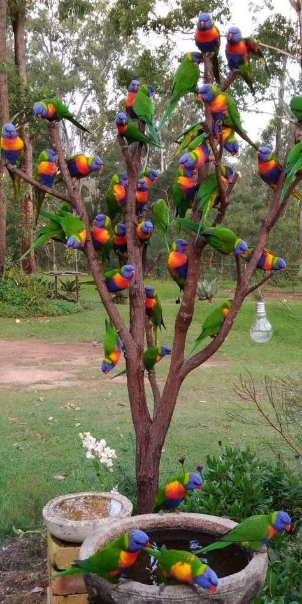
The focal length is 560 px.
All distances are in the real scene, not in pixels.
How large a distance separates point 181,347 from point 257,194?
19.7m

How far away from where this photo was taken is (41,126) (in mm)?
13469

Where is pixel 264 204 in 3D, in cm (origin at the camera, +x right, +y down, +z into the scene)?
(395, -338, 1936)

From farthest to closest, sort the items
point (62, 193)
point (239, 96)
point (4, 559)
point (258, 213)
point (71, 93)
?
point (71, 93)
point (258, 213)
point (239, 96)
point (4, 559)
point (62, 193)

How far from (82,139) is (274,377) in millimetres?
19381

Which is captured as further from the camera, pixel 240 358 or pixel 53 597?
pixel 240 358

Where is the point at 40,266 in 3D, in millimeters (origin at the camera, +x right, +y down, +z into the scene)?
(-4213, -1360, 21266)

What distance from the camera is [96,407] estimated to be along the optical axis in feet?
16.7

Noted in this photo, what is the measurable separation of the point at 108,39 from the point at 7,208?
28.7 feet

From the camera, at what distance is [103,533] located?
1631mm

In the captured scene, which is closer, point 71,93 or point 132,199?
point 132,199

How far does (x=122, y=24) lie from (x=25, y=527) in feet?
38.5

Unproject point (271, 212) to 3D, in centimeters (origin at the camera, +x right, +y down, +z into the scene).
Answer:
(42, -31, 194)

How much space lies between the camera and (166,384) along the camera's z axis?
210 cm

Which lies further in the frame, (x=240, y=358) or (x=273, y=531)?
(x=240, y=358)

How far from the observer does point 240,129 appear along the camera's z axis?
5.92 ft

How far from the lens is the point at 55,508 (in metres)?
2.04

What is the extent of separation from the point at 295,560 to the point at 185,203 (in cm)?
138

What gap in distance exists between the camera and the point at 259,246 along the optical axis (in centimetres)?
191

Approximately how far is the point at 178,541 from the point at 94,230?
1090 millimetres

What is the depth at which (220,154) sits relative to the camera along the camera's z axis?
1.77 metres

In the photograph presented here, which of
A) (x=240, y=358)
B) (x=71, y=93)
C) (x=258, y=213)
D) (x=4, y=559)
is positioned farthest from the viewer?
(x=71, y=93)

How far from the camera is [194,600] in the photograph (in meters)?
1.33
